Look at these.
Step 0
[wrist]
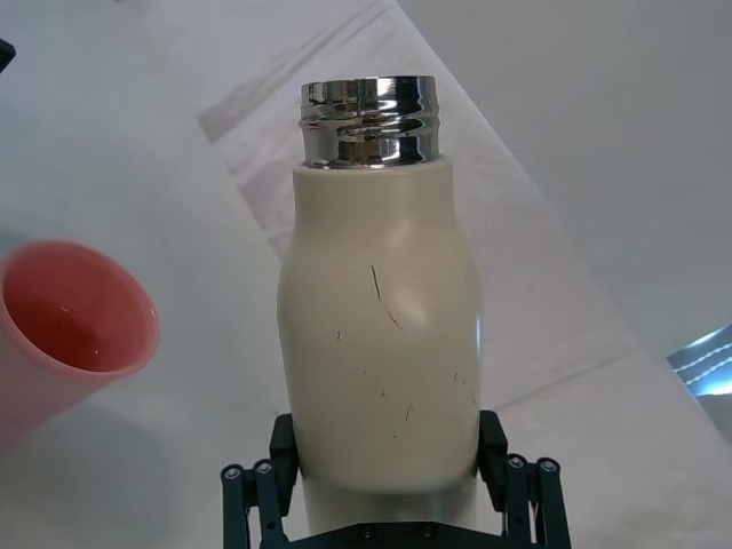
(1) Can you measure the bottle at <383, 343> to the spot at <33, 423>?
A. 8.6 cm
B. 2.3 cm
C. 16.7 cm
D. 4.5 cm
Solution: C.
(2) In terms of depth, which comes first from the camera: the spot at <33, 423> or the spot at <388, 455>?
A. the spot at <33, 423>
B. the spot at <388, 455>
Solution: B.
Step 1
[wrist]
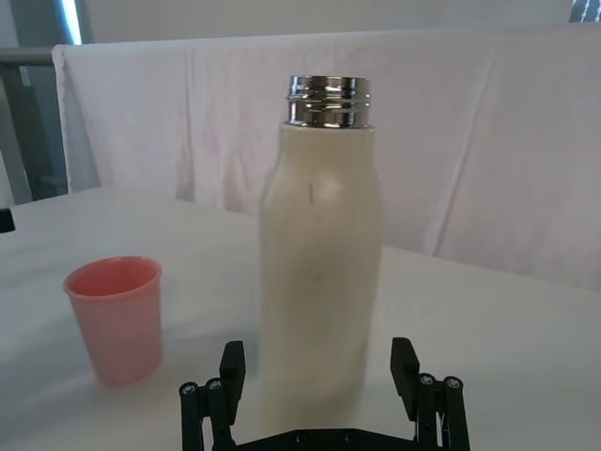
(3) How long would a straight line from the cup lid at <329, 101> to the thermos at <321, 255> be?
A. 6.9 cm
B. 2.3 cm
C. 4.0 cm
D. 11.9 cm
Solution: A.
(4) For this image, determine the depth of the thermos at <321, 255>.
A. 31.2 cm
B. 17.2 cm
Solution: B.
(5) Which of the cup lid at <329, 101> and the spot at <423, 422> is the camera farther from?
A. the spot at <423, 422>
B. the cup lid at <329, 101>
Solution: B.
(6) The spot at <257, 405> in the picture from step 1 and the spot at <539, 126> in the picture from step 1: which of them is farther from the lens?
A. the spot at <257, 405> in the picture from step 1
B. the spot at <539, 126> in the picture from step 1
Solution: B.
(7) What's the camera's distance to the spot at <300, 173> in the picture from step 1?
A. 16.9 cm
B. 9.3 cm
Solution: A.
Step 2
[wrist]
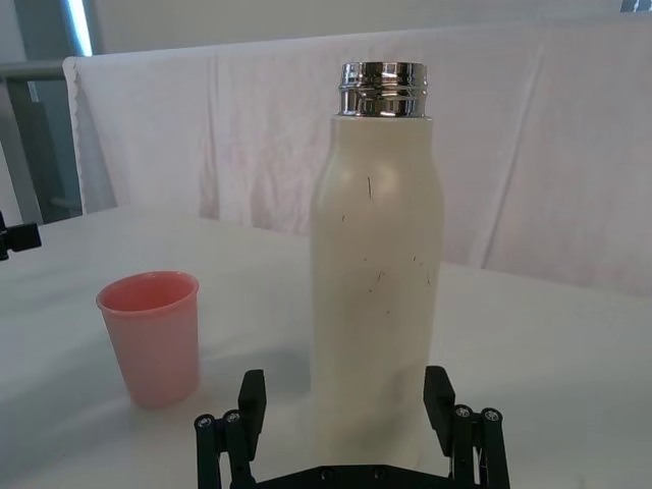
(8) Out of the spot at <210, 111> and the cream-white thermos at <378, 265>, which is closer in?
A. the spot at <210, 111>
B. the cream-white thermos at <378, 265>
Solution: B.
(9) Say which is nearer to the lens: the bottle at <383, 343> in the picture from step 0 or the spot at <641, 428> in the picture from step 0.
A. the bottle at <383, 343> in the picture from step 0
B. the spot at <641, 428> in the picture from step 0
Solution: A.
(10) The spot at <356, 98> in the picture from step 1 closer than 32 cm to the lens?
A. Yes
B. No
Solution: A.
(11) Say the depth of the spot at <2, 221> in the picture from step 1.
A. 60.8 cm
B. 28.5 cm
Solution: B.
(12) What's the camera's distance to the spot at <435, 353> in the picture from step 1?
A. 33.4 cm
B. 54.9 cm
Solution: A.
